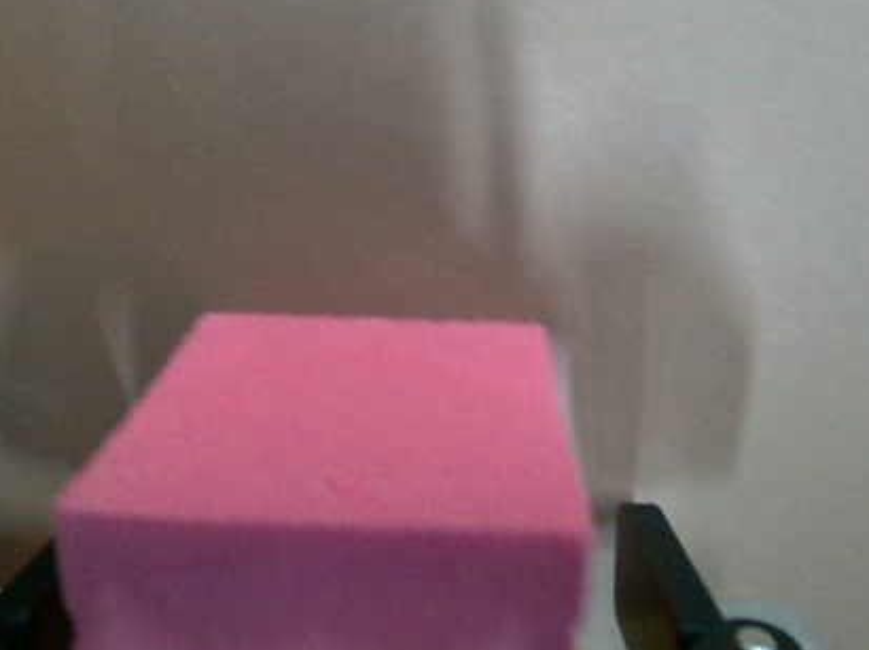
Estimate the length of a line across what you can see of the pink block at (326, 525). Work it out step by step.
Actual span ≈ 6.5 cm
Edge pixels: (60, 525), (588, 525)
Apparent span = 588 − 60 = 528 px
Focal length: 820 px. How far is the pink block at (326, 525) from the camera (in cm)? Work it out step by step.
Distance from the camera = focal length × actual span ÷ apparent span = 820 × 6.5 ÷ 528 = 10.1 cm
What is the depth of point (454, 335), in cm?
14.1
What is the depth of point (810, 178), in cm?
13.5
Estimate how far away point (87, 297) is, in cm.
14.5
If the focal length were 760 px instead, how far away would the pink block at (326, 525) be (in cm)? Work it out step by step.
Distance from the camera = focal length × actual span ÷ apparent span = 760 × 6.5 ÷ 528 = 9.4 cm
